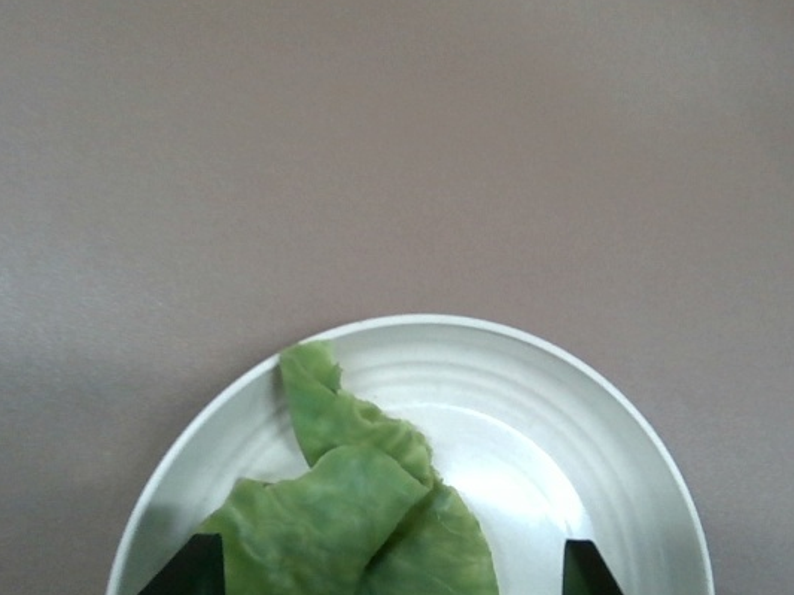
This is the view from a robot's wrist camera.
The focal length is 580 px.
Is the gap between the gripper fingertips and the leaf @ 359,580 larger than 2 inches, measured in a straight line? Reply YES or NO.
NO
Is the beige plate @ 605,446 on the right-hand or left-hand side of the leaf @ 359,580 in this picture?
right
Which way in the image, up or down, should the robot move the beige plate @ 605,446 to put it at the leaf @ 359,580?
down
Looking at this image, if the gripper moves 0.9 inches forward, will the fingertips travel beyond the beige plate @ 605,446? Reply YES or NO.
NO
